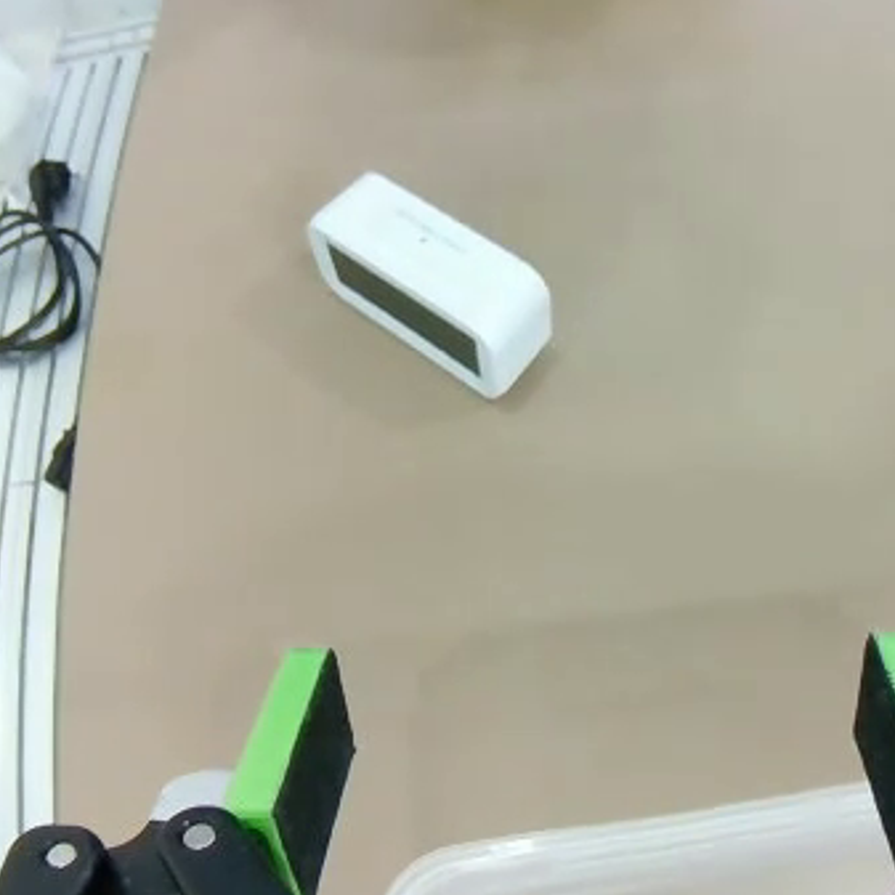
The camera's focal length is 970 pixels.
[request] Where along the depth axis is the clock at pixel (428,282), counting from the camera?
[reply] Close to 482 millimeters.
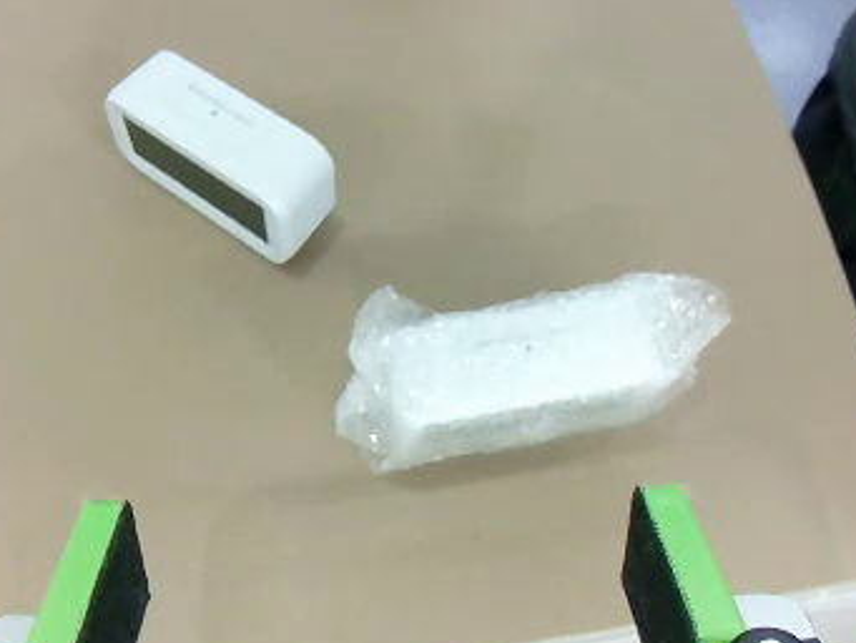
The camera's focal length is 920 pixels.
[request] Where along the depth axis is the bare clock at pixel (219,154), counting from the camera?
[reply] Close to 482 millimeters.
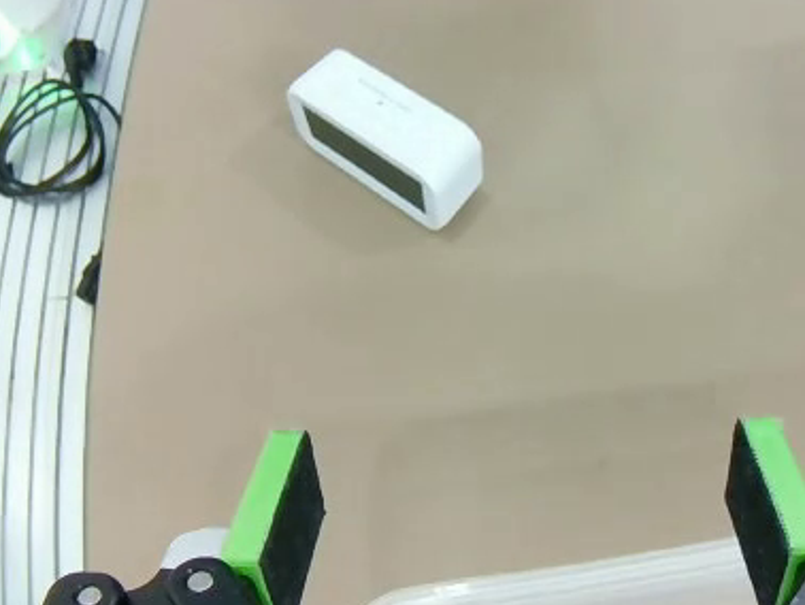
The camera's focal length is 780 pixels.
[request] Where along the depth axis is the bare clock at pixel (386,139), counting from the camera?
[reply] Close to 482 millimeters.
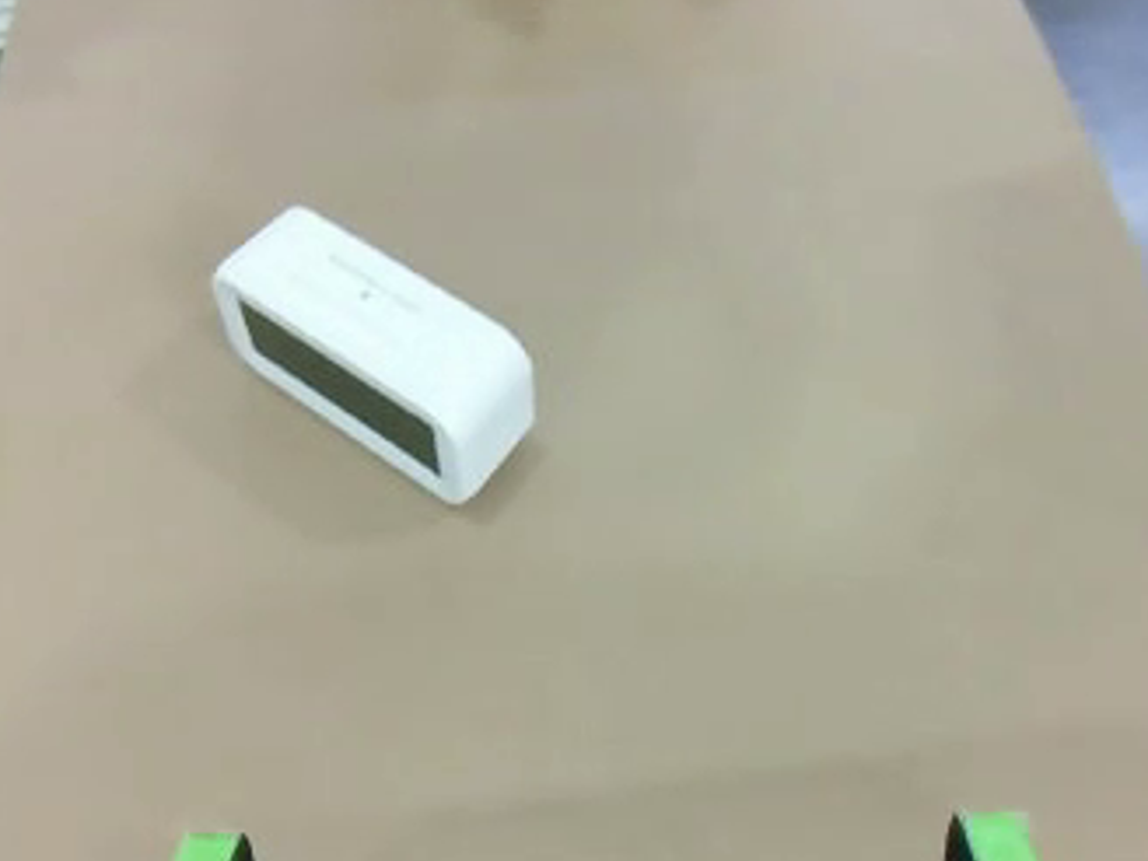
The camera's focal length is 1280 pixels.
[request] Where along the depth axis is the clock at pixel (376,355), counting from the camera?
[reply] Close to 482 millimeters.
